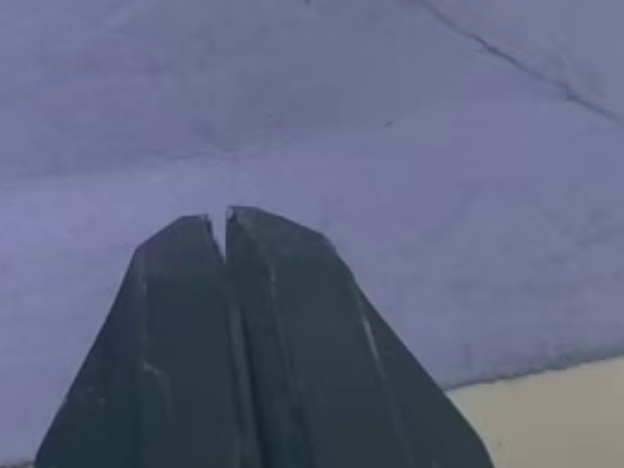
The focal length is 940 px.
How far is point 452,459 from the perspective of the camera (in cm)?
6.9

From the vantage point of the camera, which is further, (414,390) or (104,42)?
(104,42)

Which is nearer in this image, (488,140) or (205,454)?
(205,454)

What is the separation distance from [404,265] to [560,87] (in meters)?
0.033

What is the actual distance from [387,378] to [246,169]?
0.155ft

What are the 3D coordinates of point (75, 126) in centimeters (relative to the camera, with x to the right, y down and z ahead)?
(-2.8, -1.3, 10.8)

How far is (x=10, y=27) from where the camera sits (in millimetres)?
104

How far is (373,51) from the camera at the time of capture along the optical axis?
0.118 metres

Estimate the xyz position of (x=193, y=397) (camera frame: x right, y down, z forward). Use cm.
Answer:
(-0.8, 1.1, 6.7)

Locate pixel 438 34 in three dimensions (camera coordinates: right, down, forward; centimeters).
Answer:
(1.6, -2.5, 12.1)

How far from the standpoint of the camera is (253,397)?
6.8 centimetres

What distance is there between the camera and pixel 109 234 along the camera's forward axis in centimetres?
10.6

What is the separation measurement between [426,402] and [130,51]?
0.059m

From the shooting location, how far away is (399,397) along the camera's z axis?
71mm

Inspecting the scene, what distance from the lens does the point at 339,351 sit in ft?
0.234

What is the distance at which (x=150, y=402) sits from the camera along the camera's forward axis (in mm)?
66

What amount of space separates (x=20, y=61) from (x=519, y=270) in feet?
0.199

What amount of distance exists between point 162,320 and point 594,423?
5.2cm

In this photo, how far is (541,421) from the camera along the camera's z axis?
0.101m

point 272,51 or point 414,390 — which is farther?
point 272,51
